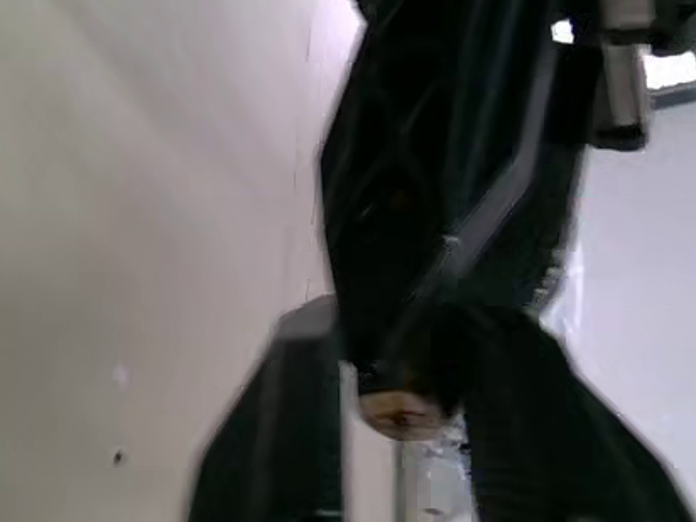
- What depth does the camera see the point at x=157, y=71 at, in centimetres? Reply in plain English.
- 24.8 centimeters from the camera.
- depth of the point at x=65, y=262
[centimetres] Reply in plain English.
- Maybe 18.4 centimeters.
- distance from the point at x=65, y=262 to the point at x=157, y=71, in centimetres? Reply in plain English.
- I get 9.7 centimeters.
- Is the distance from the camera to the point at x=343, y=184 greater than the distance to the point at x=68, y=26?
- no
- What's the depth of the point at x=65, y=173 in this frame, in centimetres? Reply in plain English.
- That's 19.3 centimeters.
- What depth does the camera see the point at x=34, y=257 at, in centimetres? Reply in plain English.
- Approximately 17.3 centimeters.
